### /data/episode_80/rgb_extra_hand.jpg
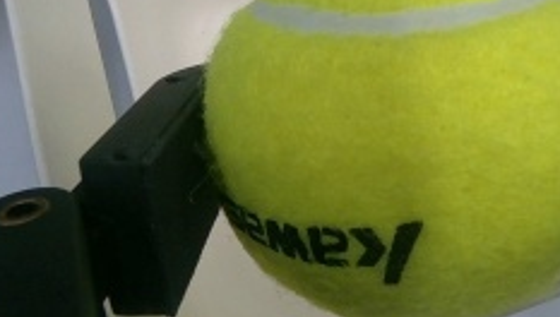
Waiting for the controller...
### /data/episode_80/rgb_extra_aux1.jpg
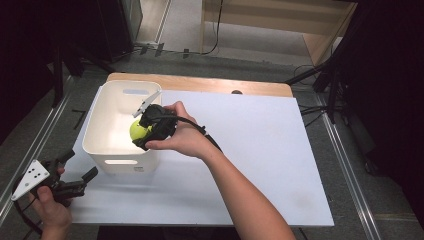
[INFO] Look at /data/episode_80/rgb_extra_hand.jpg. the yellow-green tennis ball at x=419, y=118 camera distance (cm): 6.3
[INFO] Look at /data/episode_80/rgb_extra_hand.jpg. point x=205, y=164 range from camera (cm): 9.1
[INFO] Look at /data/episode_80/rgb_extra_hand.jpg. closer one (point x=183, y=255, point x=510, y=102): point x=510, y=102
